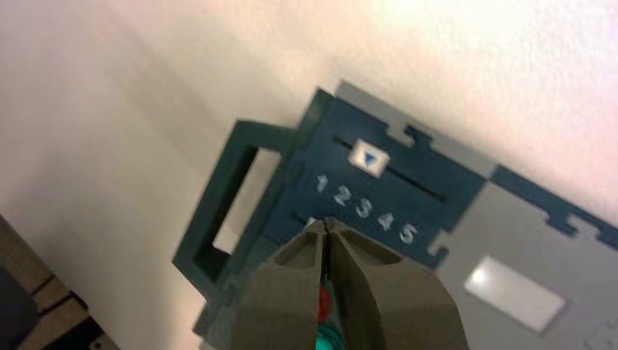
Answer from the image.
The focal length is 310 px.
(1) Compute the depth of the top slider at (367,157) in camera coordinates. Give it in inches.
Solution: 7 in, roughly.
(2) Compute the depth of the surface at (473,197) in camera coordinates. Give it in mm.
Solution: I'd say 176 mm.
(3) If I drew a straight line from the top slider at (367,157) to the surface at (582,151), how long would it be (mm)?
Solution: approx 191 mm
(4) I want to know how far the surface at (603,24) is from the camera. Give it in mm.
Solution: That's 223 mm.
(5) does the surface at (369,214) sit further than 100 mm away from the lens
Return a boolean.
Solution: True
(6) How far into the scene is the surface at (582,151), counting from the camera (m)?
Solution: Approximately 0.24 m.
